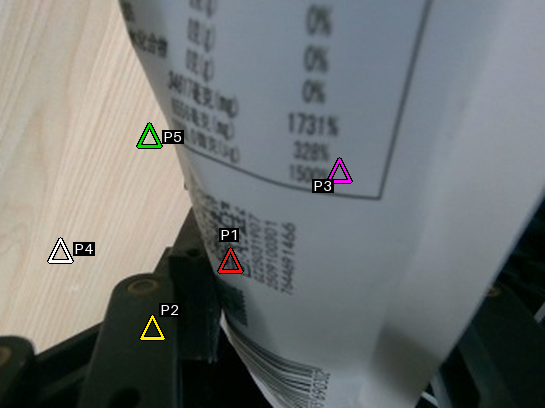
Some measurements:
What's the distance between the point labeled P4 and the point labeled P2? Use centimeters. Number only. 25.0
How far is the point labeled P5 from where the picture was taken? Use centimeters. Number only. 31.0
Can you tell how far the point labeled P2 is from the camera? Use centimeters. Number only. 6.1
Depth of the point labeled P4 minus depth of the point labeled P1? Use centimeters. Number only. 20.0
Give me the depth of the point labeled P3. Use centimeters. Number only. 5.0
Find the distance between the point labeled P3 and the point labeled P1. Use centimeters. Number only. 2.9
